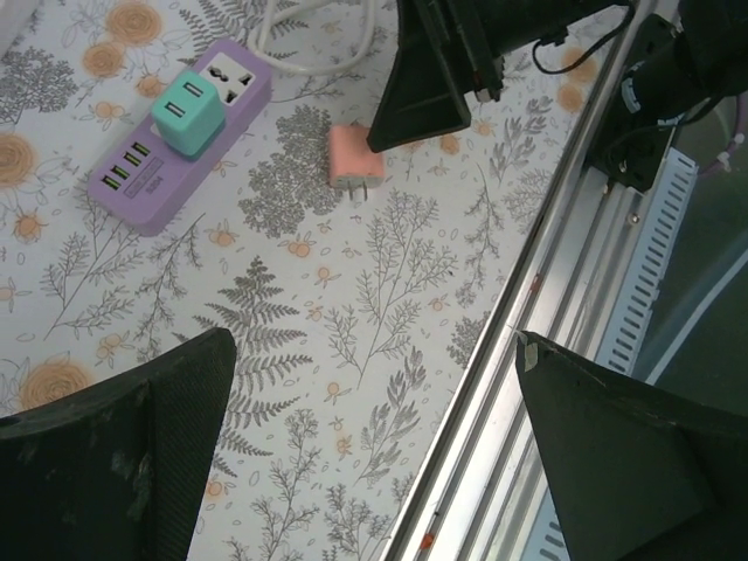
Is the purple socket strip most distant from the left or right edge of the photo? Right
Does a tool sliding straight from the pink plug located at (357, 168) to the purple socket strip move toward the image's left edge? Yes
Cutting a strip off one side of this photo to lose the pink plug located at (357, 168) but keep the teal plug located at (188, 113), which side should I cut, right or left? Right
